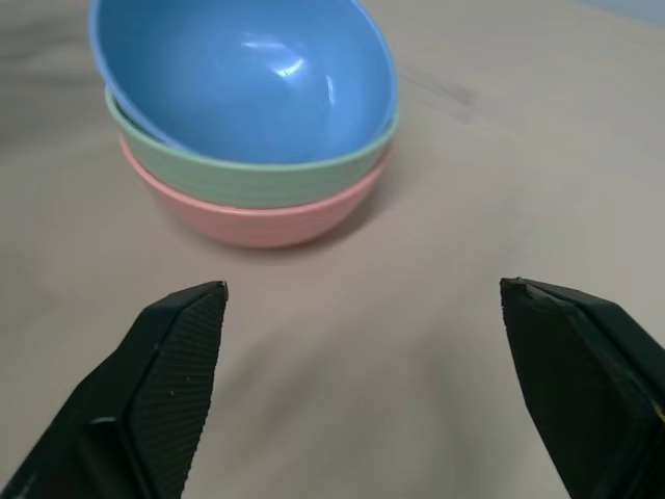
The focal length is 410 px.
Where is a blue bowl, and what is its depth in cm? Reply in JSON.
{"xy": [244, 78], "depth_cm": 24.4}
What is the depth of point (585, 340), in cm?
6.7
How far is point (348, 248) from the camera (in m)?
0.23
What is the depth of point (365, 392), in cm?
17.9
